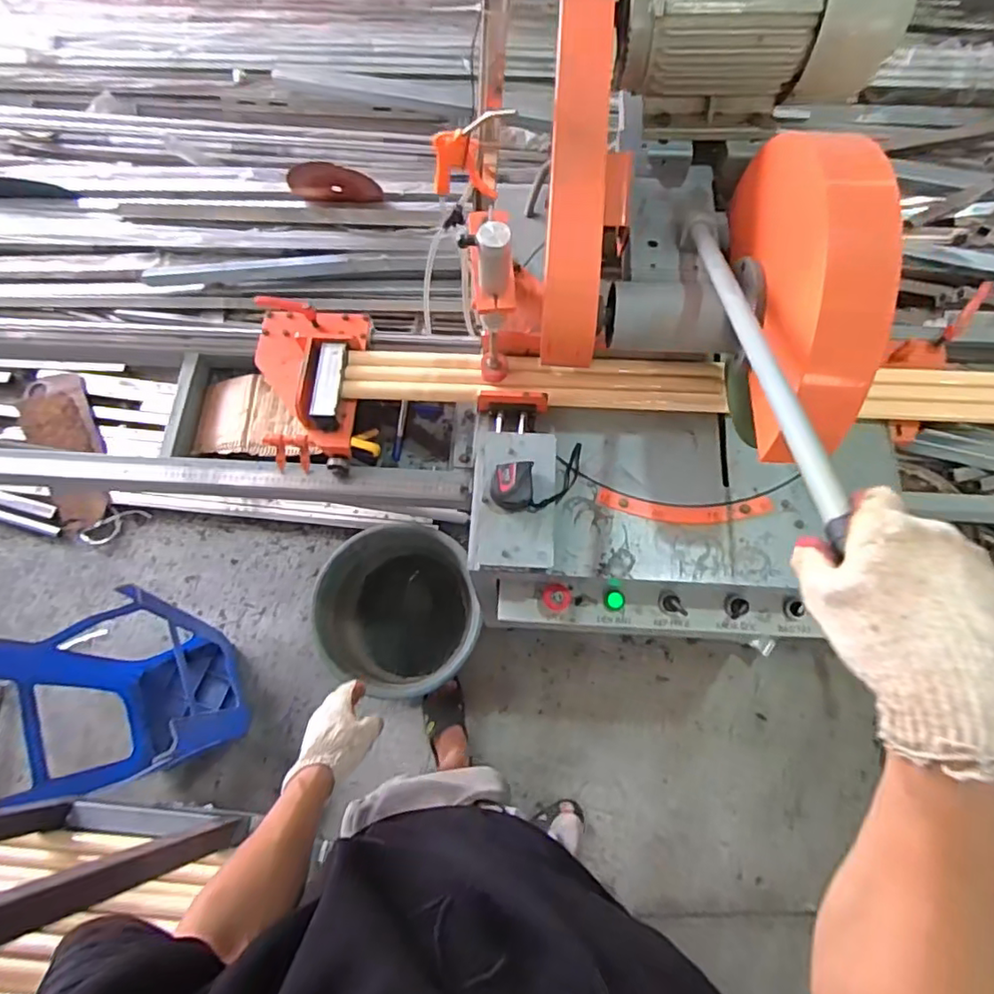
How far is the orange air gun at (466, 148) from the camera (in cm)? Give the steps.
Endpoints: (494, 108), (494, 196)
Actual size ≈ 11.2 cm
Apparent size = 196 − 108 = 88 px
Focal length ≈ 600 px
Depth = focal length × actual size / apparent size = 600 × 11.2 / 88 = 76.4 cm
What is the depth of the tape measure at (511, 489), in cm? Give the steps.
Endpoints: (511, 462), (511, 512)
Actual size ≈ 6.8 cm
Apparent size = 512 − 462 = 50 px
Depth = focal length × actual size / apparent size = 600 × 6.8 / 50 = 81.6 cm
